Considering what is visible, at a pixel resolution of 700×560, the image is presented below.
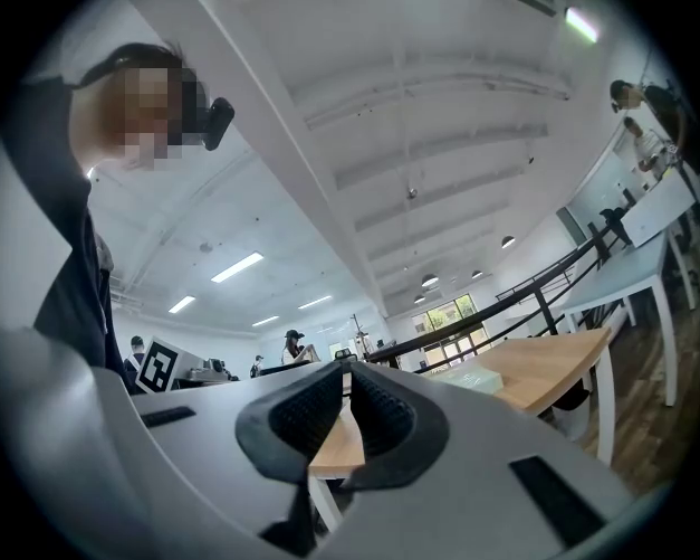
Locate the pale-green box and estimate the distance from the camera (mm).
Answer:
(472,379), 538 mm

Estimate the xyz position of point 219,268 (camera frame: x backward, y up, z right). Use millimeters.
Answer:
(-3782, 295, -3427)

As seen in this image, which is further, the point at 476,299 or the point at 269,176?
the point at 476,299

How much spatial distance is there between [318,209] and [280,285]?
484.1 cm

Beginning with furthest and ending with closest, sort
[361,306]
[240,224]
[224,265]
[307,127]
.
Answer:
1. [361,306]
2. [224,265]
3. [240,224]
4. [307,127]

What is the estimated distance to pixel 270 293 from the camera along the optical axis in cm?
591.7

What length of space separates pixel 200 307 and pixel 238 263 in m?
4.303

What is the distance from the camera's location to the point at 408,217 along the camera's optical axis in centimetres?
429.8

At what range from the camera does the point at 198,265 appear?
10.980ft

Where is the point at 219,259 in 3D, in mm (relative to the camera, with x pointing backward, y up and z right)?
(-3507, 493, -3186)

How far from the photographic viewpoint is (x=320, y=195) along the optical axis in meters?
1.227

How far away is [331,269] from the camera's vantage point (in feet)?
18.796

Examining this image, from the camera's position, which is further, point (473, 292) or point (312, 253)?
point (473, 292)

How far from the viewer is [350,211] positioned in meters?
3.658

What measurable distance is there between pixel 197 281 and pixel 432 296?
9313mm

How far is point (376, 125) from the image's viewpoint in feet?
6.581

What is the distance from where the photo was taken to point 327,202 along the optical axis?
52.09 inches

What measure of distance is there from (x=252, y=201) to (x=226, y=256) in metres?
1.770
